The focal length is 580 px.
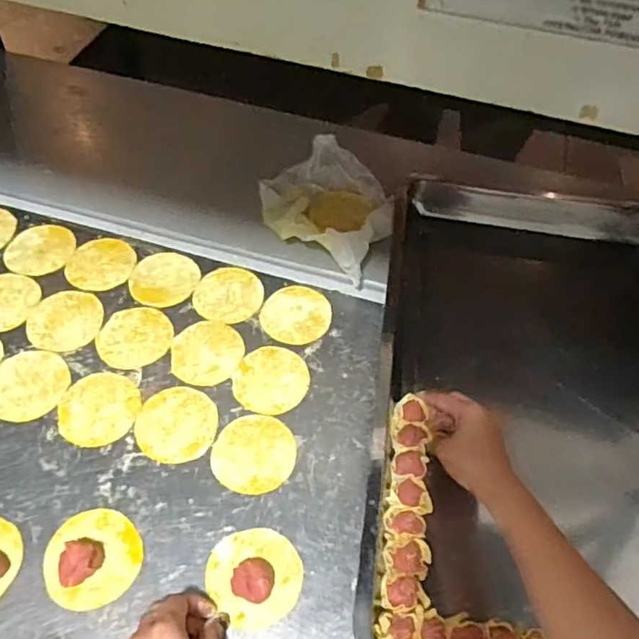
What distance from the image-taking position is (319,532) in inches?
21.33

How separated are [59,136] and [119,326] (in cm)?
38.9

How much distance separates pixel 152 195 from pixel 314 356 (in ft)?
1.172

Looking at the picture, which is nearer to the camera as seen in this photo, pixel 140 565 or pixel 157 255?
pixel 140 565

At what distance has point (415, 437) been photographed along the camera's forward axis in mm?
577

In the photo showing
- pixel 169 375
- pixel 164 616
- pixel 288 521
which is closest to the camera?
pixel 164 616

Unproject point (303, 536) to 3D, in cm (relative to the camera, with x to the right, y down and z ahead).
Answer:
(-1.4, 20.2, 53.9)

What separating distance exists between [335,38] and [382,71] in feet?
0.171

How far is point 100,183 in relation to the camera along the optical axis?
0.830m

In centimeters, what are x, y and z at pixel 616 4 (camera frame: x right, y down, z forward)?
(22.4, -23.7, 43.4)

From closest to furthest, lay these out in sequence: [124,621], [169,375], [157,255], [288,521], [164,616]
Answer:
[164,616] → [124,621] → [288,521] → [169,375] → [157,255]

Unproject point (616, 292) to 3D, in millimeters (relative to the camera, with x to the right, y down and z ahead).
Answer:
(393, -36, 764)

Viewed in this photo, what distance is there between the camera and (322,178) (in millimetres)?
800

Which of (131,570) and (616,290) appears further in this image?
(616,290)

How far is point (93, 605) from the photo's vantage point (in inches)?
19.48

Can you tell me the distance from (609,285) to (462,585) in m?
0.436

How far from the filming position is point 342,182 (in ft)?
2.608

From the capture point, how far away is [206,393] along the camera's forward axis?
0.624 metres

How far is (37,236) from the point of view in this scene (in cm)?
74.1

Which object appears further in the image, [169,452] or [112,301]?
[112,301]

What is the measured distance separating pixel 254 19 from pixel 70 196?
1.291ft

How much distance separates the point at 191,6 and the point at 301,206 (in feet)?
0.866

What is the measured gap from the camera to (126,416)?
60.3 centimetres
